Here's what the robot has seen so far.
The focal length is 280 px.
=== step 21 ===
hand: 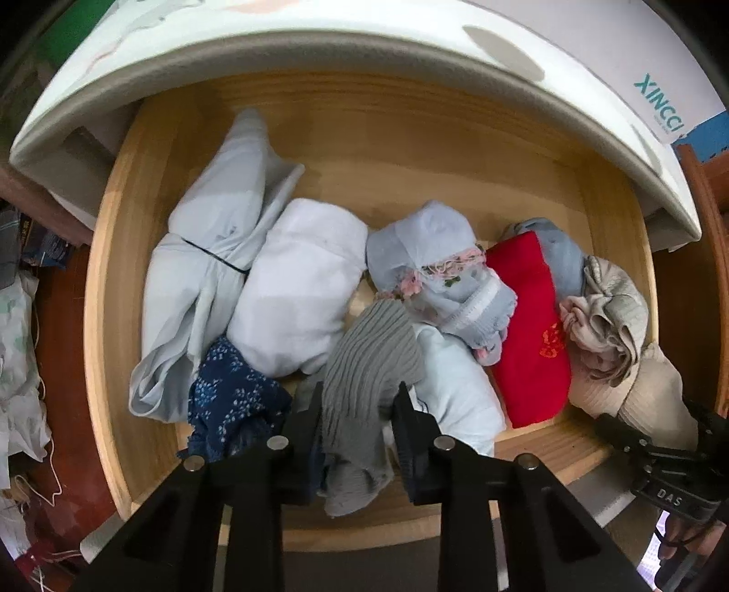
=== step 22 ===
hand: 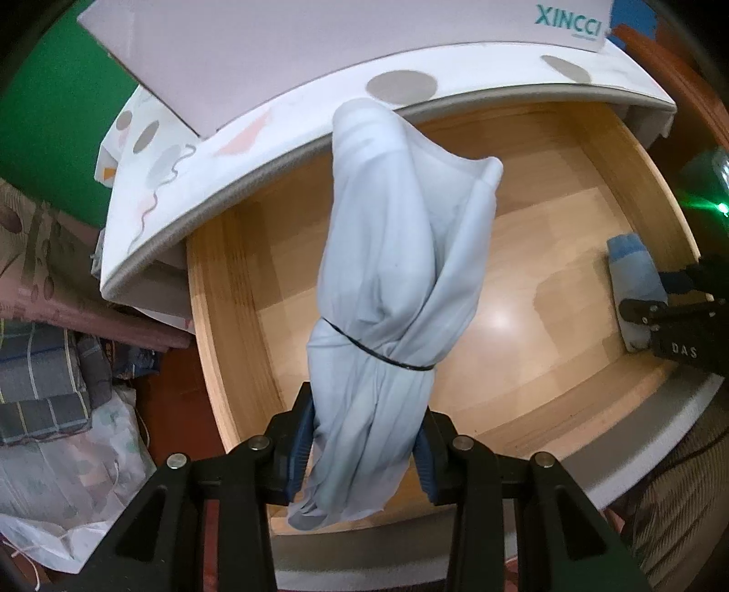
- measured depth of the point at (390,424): 9 centimetres
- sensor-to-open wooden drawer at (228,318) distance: 19 centimetres
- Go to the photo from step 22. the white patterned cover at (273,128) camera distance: 10 centimetres
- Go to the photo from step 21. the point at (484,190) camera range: 19 centimetres
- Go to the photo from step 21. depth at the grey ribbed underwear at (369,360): 11 centimetres
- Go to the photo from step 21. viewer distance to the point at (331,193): 17 centimetres
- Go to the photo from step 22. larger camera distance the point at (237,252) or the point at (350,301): the point at (237,252)
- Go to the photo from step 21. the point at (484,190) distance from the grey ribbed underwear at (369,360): 18 centimetres
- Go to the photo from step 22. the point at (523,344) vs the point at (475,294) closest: the point at (475,294)
